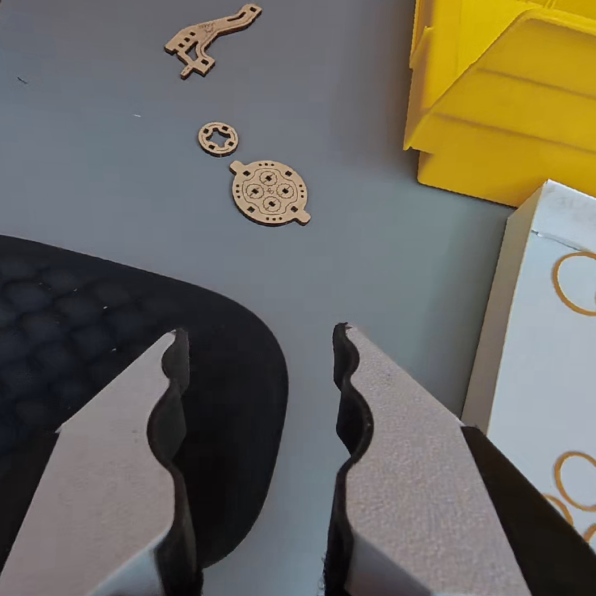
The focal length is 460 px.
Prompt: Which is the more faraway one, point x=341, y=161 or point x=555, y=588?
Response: It's point x=341, y=161.

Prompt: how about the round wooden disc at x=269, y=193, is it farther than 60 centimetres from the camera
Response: No.

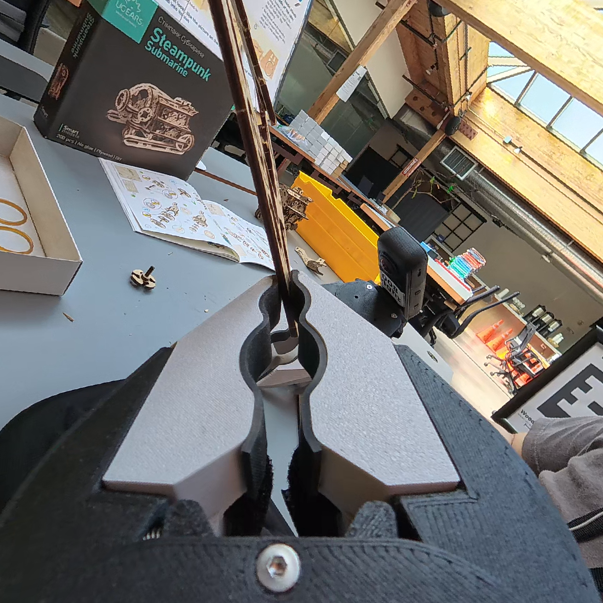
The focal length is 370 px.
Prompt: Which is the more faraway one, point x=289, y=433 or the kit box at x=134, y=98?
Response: It's the kit box at x=134, y=98.

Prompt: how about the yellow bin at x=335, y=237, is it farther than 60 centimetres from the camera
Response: Yes.

